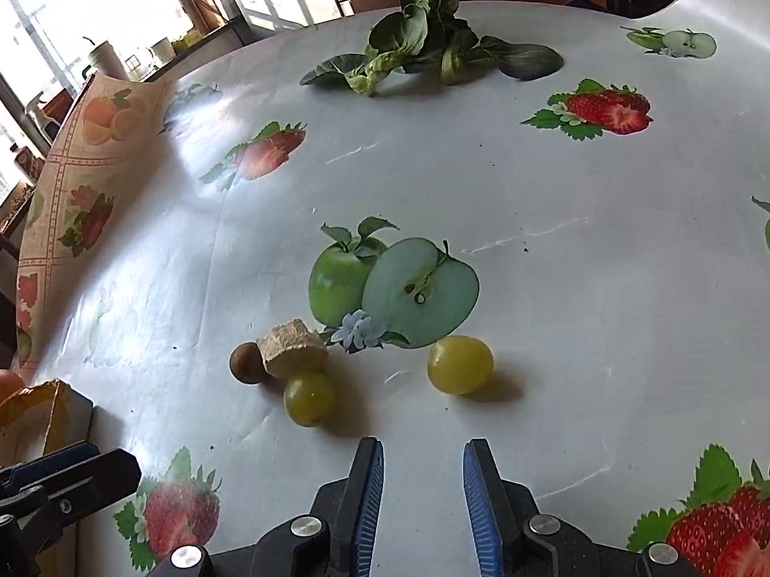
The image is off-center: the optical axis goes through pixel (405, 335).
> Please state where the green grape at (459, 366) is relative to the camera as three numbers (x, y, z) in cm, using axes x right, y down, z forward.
(1.6, 0.8, 15.7)
